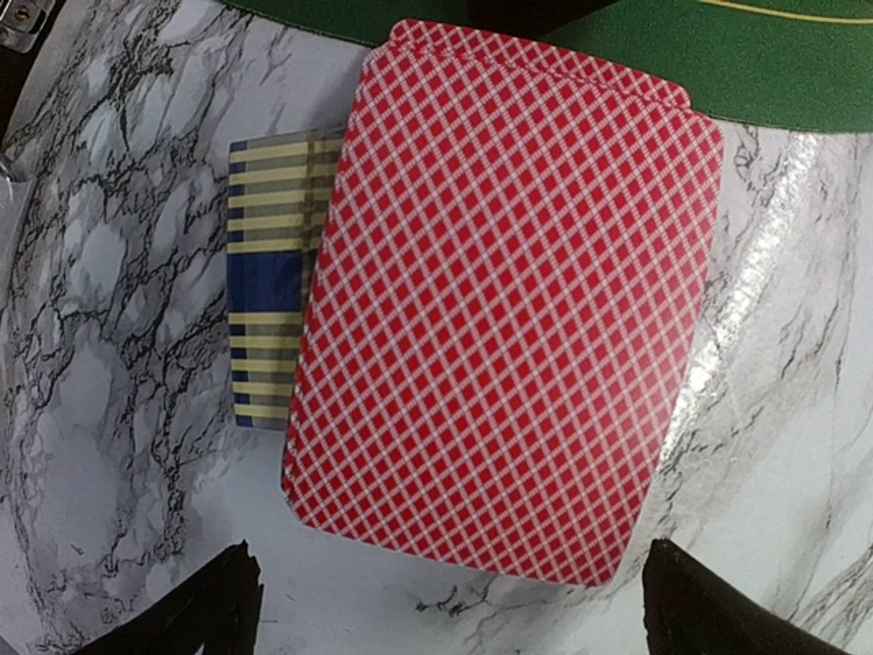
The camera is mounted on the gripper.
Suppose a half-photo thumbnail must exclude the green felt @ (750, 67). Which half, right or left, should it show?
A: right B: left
B
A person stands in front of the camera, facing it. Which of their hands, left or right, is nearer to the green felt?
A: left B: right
A
